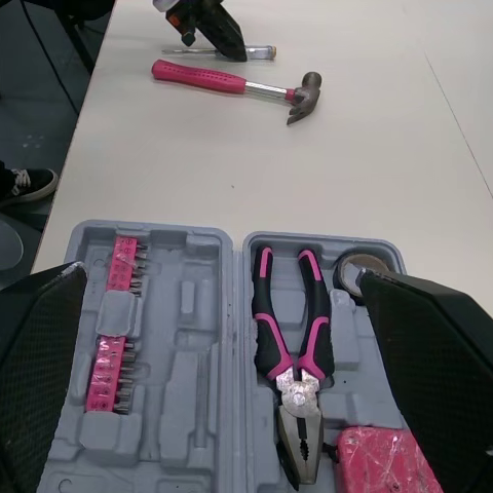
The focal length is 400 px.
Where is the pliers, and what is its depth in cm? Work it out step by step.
Position in the image: (298, 379)
Opposite edges: (257, 369), (334, 364)
Apparent size = √((334 − 257)² + (369 − 364)²) = 77 px
Real size ≈ 4.9 cm
Distance from the camera = focal length × real size ÷ apparent size = 400 × 4.9 ÷ 77 = 25.5 cm
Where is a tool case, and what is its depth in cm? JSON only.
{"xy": [195, 431], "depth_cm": 23.6}
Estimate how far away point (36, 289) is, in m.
0.08
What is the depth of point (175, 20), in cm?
43.1
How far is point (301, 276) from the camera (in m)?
0.30
